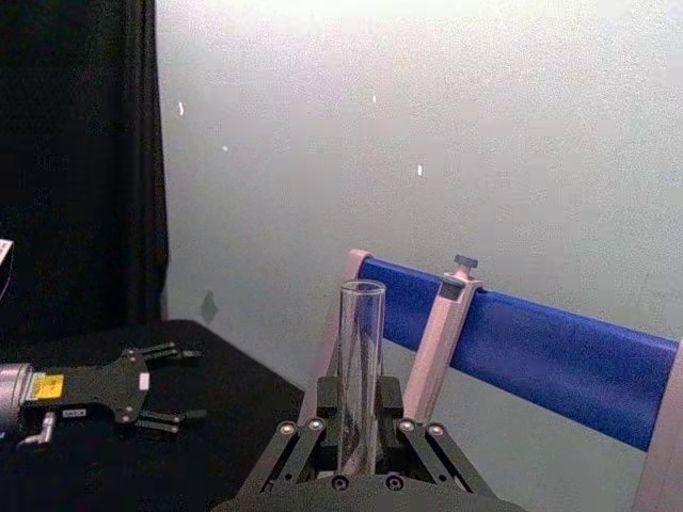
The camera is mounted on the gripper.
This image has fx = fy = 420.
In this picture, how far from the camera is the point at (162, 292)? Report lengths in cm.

101.9 cm

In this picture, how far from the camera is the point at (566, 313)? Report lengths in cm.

29.6 cm

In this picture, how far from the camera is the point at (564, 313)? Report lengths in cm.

29.6 cm

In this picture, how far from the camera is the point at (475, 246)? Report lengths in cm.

45.9 cm

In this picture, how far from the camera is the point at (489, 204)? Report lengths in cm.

44.3 cm

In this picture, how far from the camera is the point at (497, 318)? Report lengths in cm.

32.4 cm

